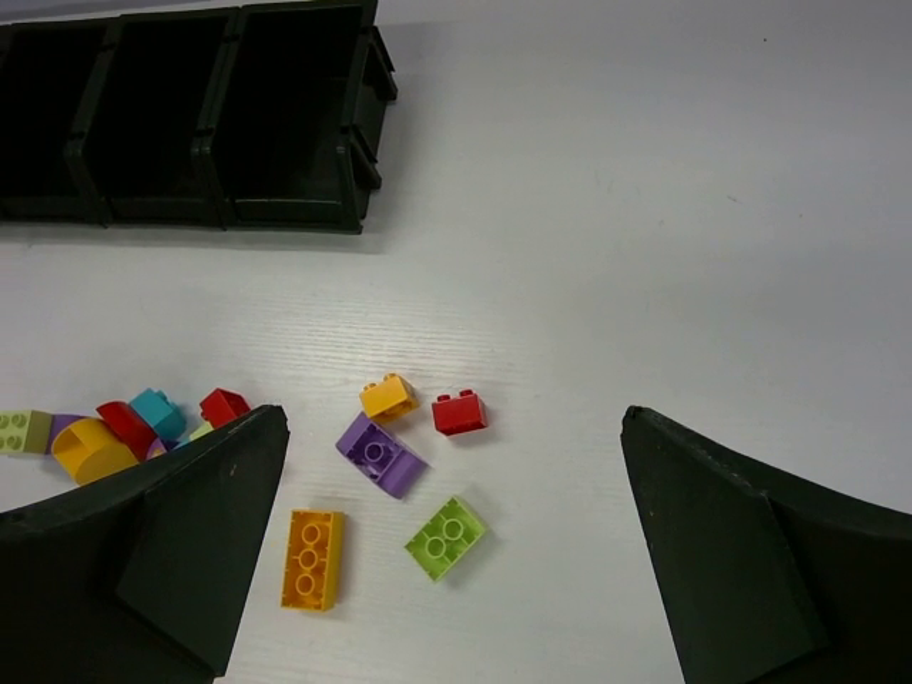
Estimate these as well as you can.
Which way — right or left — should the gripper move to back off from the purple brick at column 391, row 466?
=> right
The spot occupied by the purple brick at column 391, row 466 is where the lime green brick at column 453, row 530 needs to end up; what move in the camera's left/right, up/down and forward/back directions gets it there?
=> 4.3cm to the left / 3.8cm up / 1.9cm forward
